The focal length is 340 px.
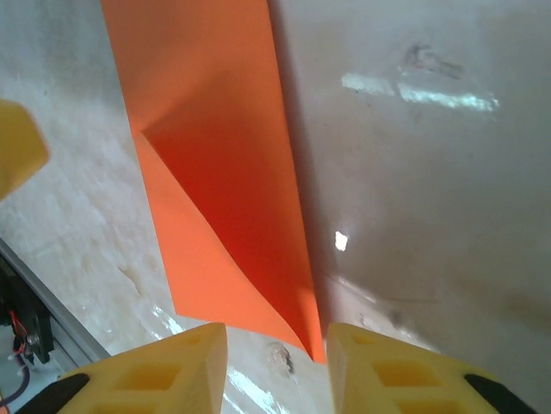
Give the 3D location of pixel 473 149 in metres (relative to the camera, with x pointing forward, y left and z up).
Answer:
(0.077, -0.045, 0.014)

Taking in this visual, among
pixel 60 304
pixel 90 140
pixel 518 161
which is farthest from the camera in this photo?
pixel 60 304

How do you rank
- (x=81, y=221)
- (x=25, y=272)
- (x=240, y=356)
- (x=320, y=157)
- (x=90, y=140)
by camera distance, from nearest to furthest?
(x=320, y=157)
(x=240, y=356)
(x=90, y=140)
(x=81, y=221)
(x=25, y=272)

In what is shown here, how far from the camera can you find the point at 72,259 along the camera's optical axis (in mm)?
249

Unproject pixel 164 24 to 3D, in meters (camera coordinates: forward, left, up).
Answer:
(0.127, 0.042, 0.070)

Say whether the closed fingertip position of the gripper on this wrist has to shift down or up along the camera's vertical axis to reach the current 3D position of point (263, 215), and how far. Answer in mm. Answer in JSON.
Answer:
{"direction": "up", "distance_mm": 34}

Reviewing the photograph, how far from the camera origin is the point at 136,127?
0.156 metres

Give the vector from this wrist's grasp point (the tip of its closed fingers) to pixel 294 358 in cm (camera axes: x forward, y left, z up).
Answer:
(3.4, -0.6, -2.0)

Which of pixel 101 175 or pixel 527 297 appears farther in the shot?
pixel 101 175

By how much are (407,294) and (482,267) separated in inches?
0.82

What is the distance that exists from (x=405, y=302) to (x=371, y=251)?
0.017m

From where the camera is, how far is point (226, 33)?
0.110m

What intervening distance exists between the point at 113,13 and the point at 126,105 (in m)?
0.039

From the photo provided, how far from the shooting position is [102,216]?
0.201m

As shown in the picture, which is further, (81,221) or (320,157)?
(81,221)

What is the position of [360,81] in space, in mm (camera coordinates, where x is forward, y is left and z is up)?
(89, -22, 34)

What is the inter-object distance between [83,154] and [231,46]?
133mm

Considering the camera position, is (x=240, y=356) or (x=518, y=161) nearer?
(x=518, y=161)

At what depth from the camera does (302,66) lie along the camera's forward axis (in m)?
0.098

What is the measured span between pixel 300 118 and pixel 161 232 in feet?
0.312

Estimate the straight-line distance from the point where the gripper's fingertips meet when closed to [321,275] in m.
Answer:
0.027

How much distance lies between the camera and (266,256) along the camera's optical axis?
122 mm

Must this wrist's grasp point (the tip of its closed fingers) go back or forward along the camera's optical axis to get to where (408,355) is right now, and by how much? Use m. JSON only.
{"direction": "back", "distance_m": 0.023}

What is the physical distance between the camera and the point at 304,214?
110 millimetres

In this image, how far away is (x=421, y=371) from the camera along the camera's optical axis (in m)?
0.069

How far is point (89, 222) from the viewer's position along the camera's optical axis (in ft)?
0.708

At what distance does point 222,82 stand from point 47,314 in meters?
0.320
